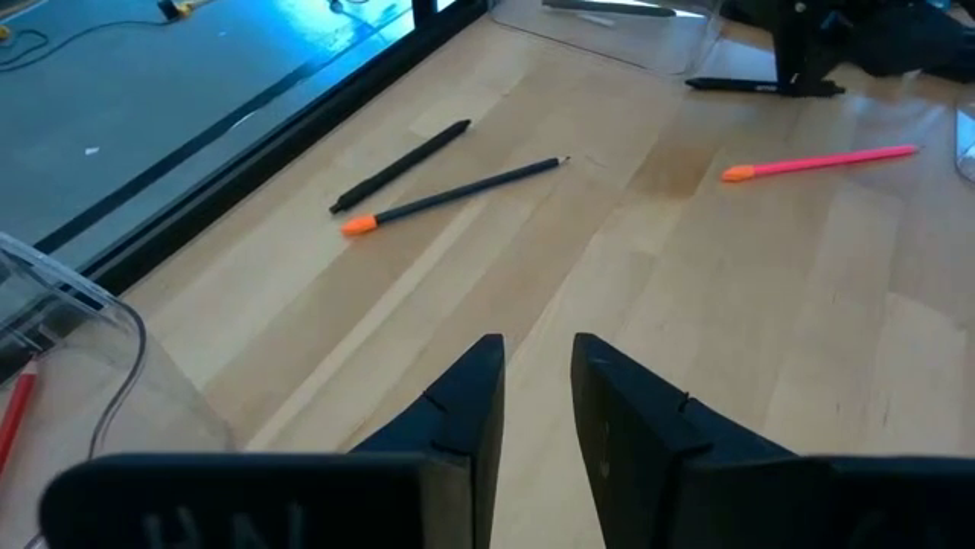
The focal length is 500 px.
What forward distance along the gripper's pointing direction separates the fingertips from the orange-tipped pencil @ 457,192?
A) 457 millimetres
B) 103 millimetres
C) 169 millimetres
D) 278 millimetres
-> D
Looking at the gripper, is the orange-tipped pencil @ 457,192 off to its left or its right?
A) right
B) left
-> B
